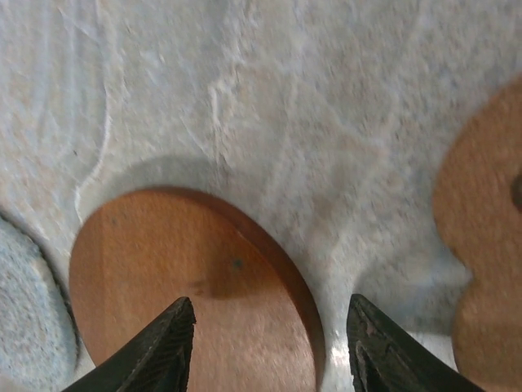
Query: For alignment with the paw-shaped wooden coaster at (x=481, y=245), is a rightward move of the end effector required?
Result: yep
